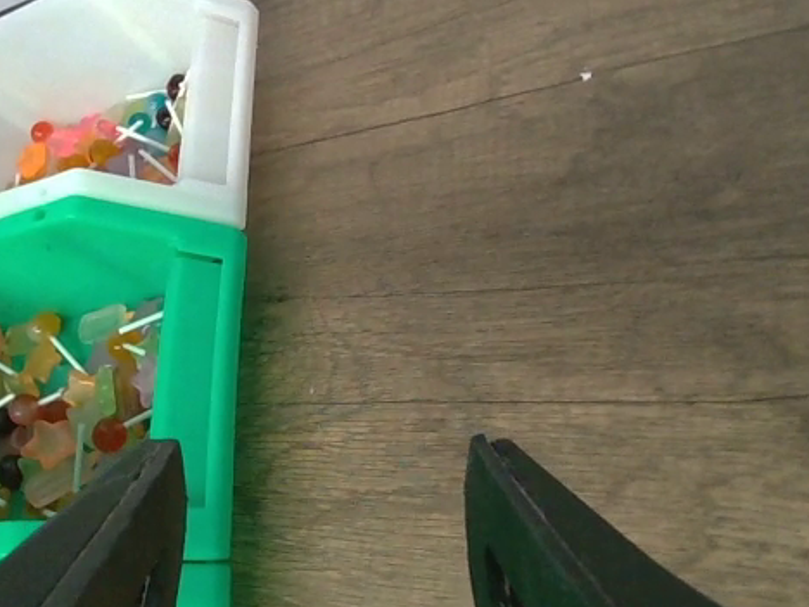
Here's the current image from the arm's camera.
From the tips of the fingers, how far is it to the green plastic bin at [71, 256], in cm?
20.6 cm
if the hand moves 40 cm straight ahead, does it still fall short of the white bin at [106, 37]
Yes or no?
no
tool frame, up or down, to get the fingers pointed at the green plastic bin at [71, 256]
down
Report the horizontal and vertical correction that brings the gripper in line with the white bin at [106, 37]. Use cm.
left: 10.8 cm; up: 1.9 cm
